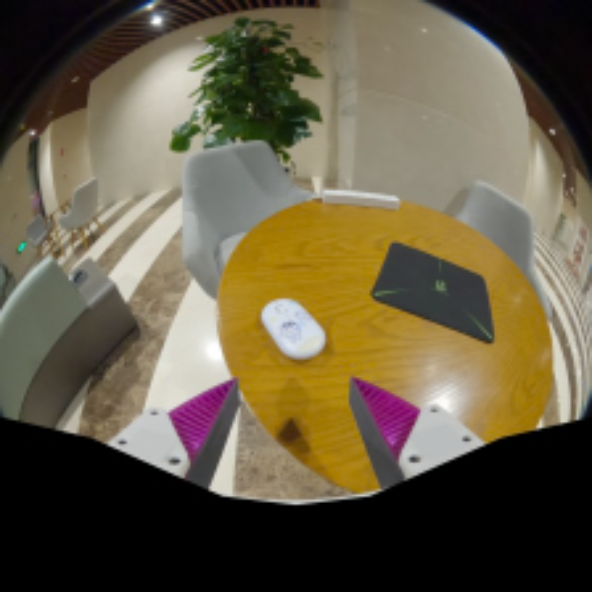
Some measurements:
[INFO] the round desk at (358, 318) vs the dark mousepad at (434, 284) closest: round desk
[INFO] distance from camera to the white mouse at (292, 329) (meters): 0.28
[INFO] d(the dark mousepad at (434, 284), the white mouse at (292, 329)) (meters): 0.29
[INFO] the point at (405, 447) depth (meters): 0.07
[INFO] the point at (183, 461) camera distance (meters): 0.06
[INFO] distance from camera to the point at (305, 225) (meters): 0.53
